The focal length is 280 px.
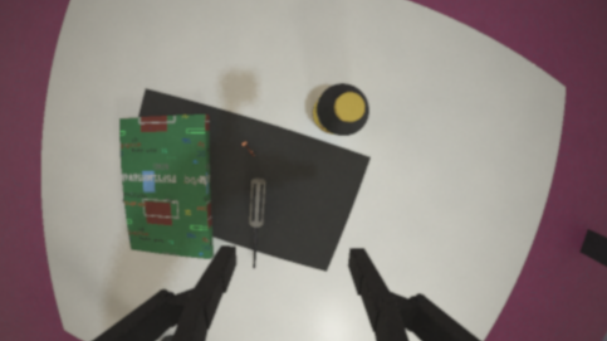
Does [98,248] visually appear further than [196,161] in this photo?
Yes

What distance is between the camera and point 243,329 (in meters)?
0.47

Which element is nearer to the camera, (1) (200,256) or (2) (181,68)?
(2) (181,68)

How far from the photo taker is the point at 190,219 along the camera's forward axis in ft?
1.34

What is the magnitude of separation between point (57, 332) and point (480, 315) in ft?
8.47

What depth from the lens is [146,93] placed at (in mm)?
394

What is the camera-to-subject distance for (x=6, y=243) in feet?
3.67

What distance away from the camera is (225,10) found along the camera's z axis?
14.93 inches

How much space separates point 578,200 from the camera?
1180mm

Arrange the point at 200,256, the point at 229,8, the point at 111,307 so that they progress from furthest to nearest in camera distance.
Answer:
the point at 111,307, the point at 200,256, the point at 229,8

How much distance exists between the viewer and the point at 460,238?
0.45 m

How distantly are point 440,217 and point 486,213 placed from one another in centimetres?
11.0

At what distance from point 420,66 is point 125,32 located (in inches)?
20.11

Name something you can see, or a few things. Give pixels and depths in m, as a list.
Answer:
- screwdriver [257, 209]: 0.405 m
- bottle [343, 108]: 0.276 m
- book [170, 175]: 0.398 m

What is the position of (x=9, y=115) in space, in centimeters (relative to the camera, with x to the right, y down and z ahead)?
(-183.8, -36.9, 99.3)

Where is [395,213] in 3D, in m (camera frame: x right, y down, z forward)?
(0.152, 0.070, 0.437)

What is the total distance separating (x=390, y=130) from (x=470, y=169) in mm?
172

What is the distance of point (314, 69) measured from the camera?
0.40m
